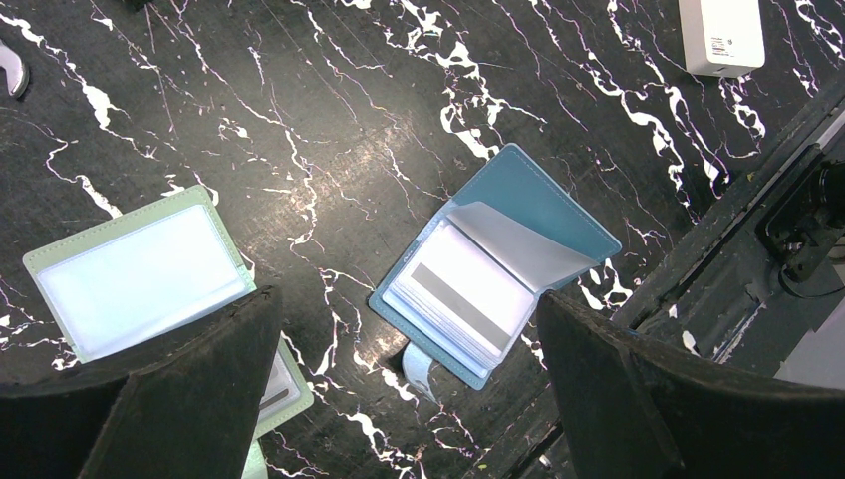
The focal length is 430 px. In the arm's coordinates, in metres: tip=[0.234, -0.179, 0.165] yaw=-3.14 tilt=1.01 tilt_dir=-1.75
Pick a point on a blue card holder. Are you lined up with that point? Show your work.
Blue card holder: at (511, 185)
Where the gripper would land if it went straight down: (347, 293)
Gap right in the picture ≈ 0.097 m
Gap up in the picture ≈ 0.071 m
Picture right, in the arm's axes = (cos(yaw), sin(yaw)) = (cos(-3.14), sin(-3.14)) = (-1.000, -0.002)
Picture up, in the arm's axes = (-sin(yaw), cos(yaw)) = (0.002, -1.000)
Move = gap right * picture right + gap up * picture up = 0.097 * (-1.000, -0.002) + 0.071 * (0.002, -1.000) = (-0.097, -0.071) m
Target = tip + move = (0.234, -0.179) + (-0.097, -0.071) = (0.137, -0.250) m
Length of the move = sqrt((-0.097)^2 + (-0.071)^2) = 0.120 m
Lined up (within 0.02 m)? 0.120 >= 0.02, so no
